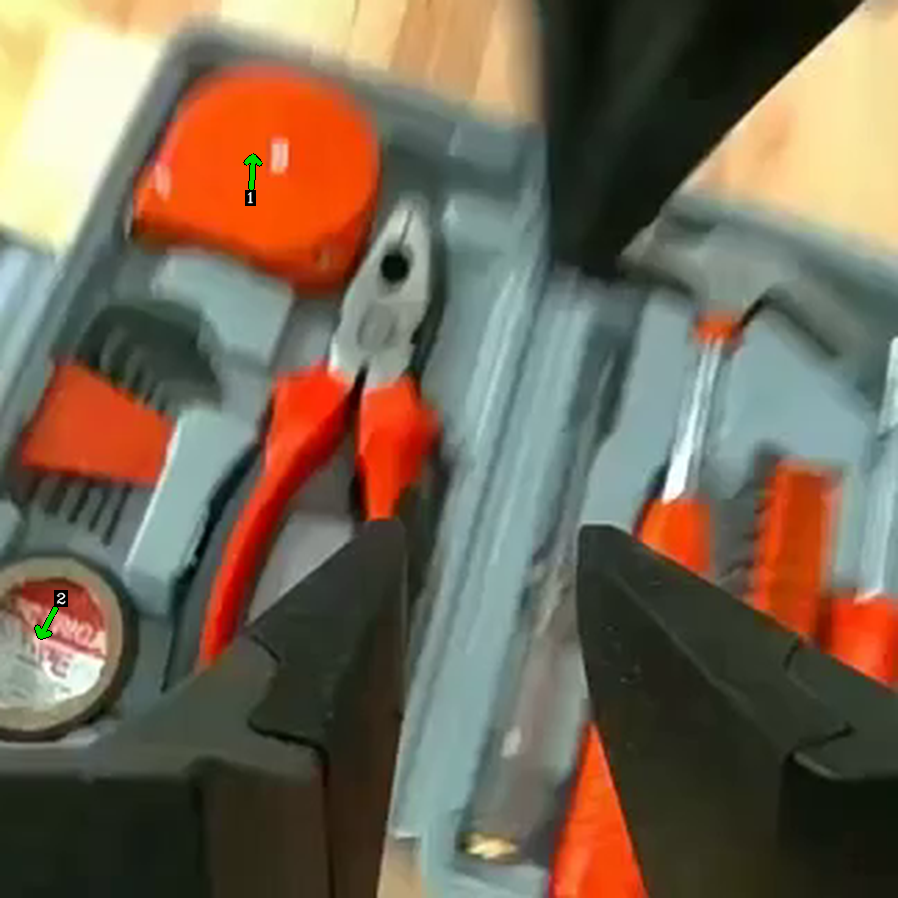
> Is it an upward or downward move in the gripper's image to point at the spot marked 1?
up
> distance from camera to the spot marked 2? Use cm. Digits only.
21.1
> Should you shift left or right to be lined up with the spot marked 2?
left
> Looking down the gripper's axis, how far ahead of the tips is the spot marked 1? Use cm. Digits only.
15.4
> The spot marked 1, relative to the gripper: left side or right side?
left
